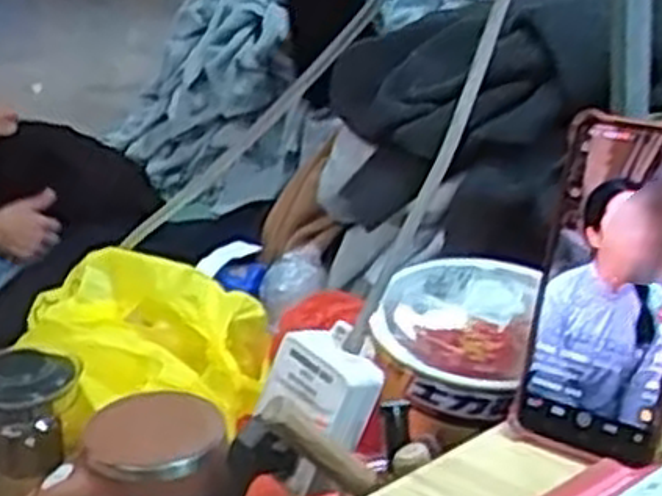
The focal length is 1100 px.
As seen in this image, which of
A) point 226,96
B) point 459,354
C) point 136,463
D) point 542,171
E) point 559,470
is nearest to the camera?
point 559,470

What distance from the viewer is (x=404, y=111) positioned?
94.7 centimetres

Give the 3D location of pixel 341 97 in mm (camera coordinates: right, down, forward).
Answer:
(10, -146, 1082)

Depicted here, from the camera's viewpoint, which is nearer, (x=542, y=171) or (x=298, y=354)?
(x=298, y=354)

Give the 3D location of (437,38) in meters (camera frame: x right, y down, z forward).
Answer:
(0.092, -0.183, 0.981)

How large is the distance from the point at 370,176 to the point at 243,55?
1.96 meters

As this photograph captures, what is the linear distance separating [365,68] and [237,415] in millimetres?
407

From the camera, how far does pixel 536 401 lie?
1.851ft

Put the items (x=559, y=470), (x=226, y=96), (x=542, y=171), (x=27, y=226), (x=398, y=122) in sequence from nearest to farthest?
(x=559, y=470), (x=542, y=171), (x=398, y=122), (x=27, y=226), (x=226, y=96)

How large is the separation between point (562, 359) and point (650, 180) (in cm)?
9.6

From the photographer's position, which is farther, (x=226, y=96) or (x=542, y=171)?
(x=226, y=96)

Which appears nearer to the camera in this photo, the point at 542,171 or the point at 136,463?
the point at 136,463

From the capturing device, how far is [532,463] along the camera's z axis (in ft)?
1.78

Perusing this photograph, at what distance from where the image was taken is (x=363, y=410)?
0.65m

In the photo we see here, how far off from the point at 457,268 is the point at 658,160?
0.925 ft

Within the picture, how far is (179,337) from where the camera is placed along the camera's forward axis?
824 millimetres

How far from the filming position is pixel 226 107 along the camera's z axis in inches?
115.78

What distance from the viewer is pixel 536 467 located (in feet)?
1.77

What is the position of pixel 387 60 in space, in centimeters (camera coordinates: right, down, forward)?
(5.0, -17.0, 101.1)

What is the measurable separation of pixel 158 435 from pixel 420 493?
0.635 ft

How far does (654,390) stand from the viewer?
53.0 cm

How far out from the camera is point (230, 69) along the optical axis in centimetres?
292.6

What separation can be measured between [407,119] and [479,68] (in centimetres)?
35.1
